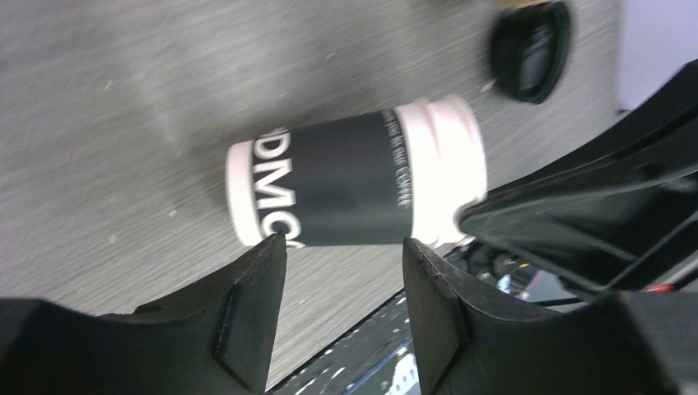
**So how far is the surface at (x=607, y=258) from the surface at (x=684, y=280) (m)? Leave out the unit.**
0.028

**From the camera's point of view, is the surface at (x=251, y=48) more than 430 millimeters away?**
no

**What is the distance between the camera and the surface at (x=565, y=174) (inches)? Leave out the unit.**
6.4

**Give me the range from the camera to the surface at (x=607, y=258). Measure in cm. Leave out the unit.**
17.3

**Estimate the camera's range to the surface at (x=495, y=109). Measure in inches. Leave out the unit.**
14.5

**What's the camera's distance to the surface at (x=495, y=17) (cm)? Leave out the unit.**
33.4

